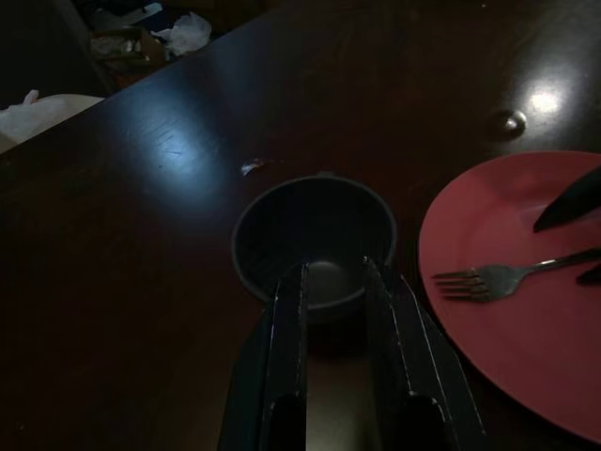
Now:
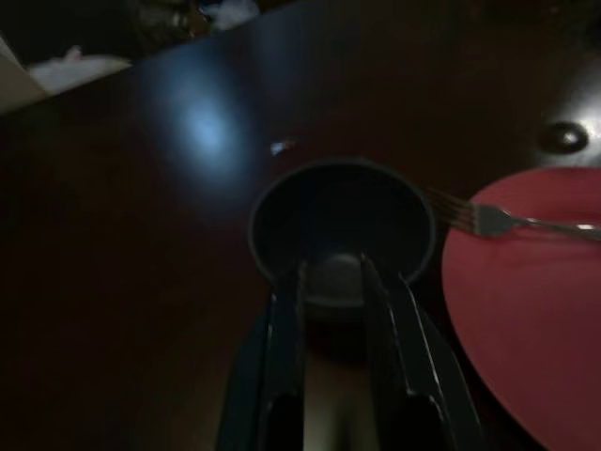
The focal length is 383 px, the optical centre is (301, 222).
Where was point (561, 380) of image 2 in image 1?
[521, 343]
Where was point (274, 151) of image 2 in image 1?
[245, 171]
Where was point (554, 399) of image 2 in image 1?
[517, 360]
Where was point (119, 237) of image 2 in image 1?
[110, 274]
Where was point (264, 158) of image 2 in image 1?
[236, 179]
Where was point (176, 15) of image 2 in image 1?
[128, 41]
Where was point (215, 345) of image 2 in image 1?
[216, 361]
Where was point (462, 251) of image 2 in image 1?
[426, 242]
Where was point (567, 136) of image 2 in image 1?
[508, 122]
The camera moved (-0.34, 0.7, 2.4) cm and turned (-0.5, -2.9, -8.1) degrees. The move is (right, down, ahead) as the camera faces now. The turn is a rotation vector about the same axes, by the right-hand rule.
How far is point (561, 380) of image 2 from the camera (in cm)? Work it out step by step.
In image 1: (521, 343)
Lens distortion: small
With the camera's turn undone = (521, 343) rotated by (0.5, 2.9, 8.1) degrees = (527, 375)
Parallax in x = 527 - 561 = -34 px
Pixels from centre = 527 - 301 = 226 px
Depth = (focal length * move right - pixels from centre * move ahead) / parallax = (383 * (-0.34) - 226 * 2.4) / (-34) = (-130.22 - 542.4) / (-34) = -672.62 / (-34) = 19.8 cm
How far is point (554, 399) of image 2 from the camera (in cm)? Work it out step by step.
In image 1: (517, 360)
Lens distortion: small
With the camera's turn undone = (517, 360) rotated by (0.5, 2.9, 8.1) degrees = (520, 391)
Parallax in x = 520 - 554 = -34 px
Pixels from centre = 520 - 301 = 219 px
Depth = (focal length * move right - pixels from centre * move ahead) / parallax = (383 * (-0.34) - 219 * 2.4) / (-34) = (-130.22 - 525.6) / (-34) = -655.82 / (-34) = 19.3 cm
